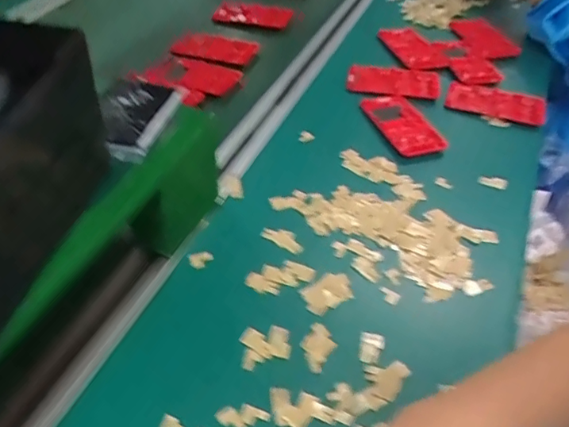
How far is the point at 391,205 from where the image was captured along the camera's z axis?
561 millimetres

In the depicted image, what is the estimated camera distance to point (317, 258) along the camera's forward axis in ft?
1.646

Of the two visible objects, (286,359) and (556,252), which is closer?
(286,359)

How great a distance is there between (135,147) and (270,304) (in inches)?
6.92

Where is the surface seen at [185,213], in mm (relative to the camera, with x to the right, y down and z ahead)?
(-94, 0, 504)

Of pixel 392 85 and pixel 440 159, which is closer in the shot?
pixel 440 159

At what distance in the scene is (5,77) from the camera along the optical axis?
37.1 cm

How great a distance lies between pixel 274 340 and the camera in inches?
17.30

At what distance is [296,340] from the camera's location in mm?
441

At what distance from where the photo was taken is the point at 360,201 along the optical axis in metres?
0.559

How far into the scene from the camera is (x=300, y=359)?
43.1 centimetres

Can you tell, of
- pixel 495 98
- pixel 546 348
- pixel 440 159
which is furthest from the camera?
pixel 495 98

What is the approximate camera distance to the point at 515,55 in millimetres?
801

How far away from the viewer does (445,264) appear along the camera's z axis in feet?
1.645

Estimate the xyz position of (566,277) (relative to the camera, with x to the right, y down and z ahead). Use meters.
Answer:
(0.410, 0.093, 0.773)

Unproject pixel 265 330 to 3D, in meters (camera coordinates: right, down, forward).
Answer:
(-0.016, 0.098, 0.447)

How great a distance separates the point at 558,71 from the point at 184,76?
0.568m

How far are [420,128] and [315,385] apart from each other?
0.370 m

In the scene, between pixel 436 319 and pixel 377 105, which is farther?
pixel 377 105

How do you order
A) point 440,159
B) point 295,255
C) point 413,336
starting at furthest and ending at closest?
point 440,159, point 295,255, point 413,336

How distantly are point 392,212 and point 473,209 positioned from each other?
0.290 feet

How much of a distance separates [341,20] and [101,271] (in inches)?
20.62

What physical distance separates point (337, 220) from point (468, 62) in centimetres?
38.0
